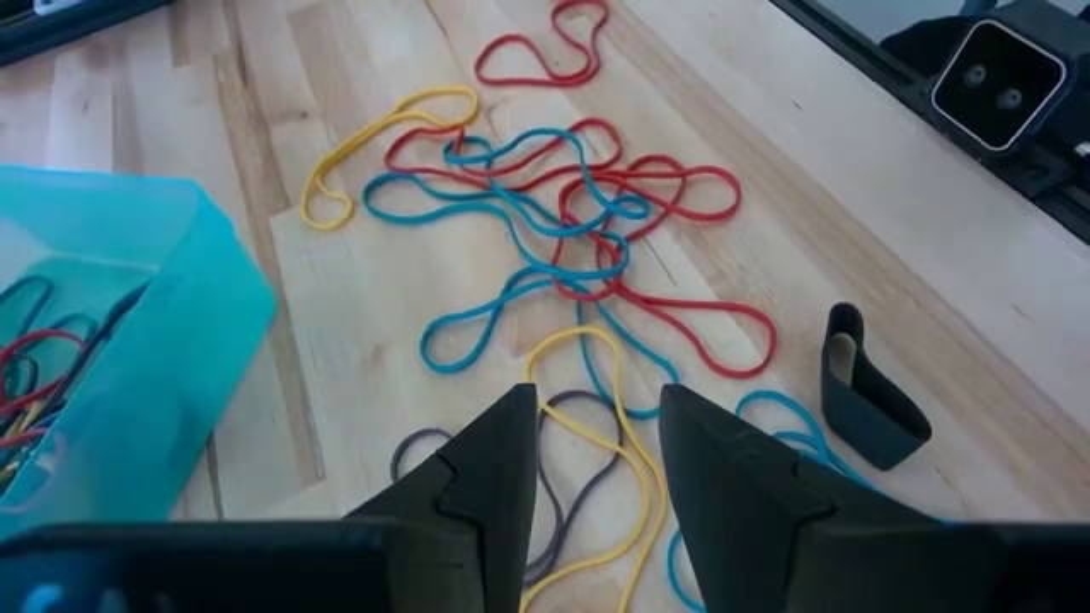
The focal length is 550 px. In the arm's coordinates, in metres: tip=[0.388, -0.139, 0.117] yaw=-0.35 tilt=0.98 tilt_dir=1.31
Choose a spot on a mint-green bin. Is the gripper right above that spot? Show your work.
Mint-green bin: at (154, 324)
Going straight down, the gripper lands at: (620, 537)
Gap right in the picture: about -0.161 m
Gap up in the picture: about 0.064 m
Picture right, in the arm's axes = (cos(yaw), sin(yaw)) = (cos(-0.35), sin(-0.35)) = (0.939, -0.343)
Picture up, in the arm's axes = (-sin(yaw), cos(yaw)) = (0.343, 0.939)
Move = gap right * picture right + gap up * picture up = -0.161 * (0.939, -0.343) + 0.064 * (0.343, 0.939) = (-0.129, 0.115) m
Goal = tip + move = (0.388, -0.139) + (-0.129, 0.115) = (0.259, -0.024) m
Length of the move = sqrt((-0.129)^2 + 0.115^2) = 0.173 m
Lined up (within 0.02 m)? 0.173 >= 0.02, so no
